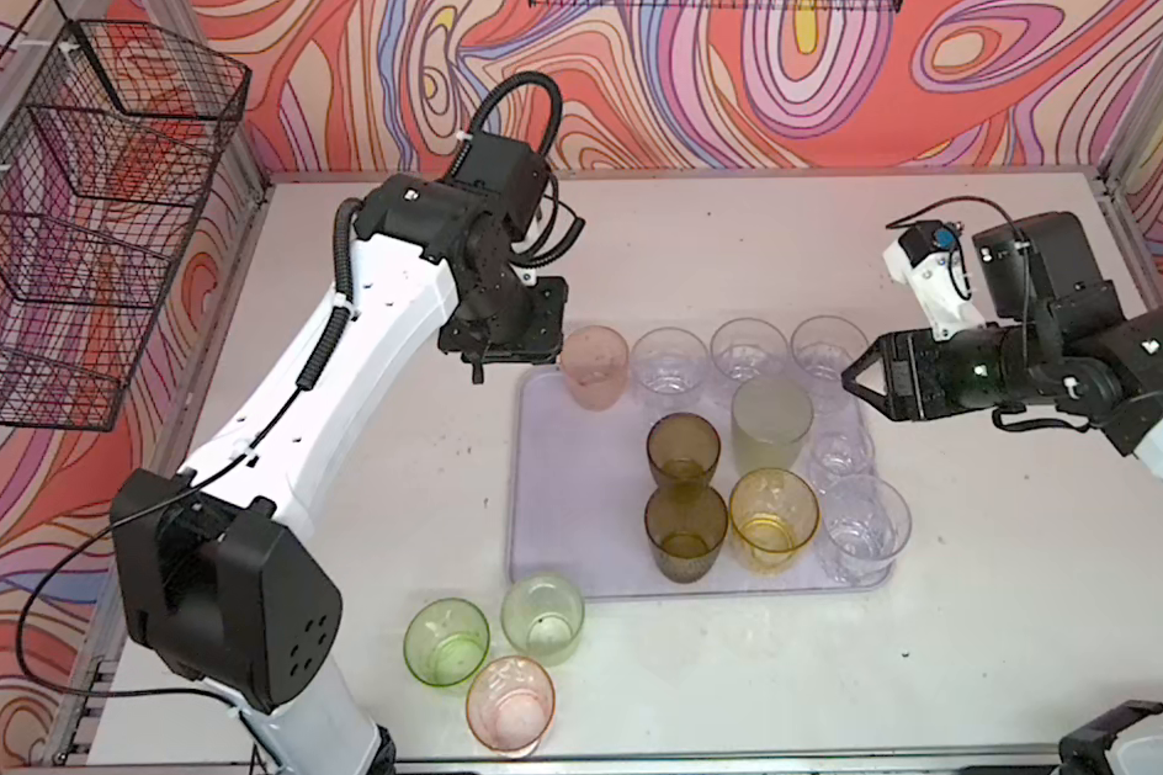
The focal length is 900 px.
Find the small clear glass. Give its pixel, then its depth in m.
(842, 451), 0.931 m
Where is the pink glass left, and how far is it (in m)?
(510, 704), 0.810 m
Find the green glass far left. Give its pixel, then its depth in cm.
(447, 640), 83.8 cm
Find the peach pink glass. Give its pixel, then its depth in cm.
(594, 360), 100.6 cm
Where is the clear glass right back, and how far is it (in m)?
(819, 346), 0.986 m
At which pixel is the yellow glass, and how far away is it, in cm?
(774, 514), 90.6 cm
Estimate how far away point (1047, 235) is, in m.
0.566
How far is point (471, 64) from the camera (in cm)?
114.2
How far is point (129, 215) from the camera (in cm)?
94.5
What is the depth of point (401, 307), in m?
0.526
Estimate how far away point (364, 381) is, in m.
0.509
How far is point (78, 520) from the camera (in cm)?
88.6
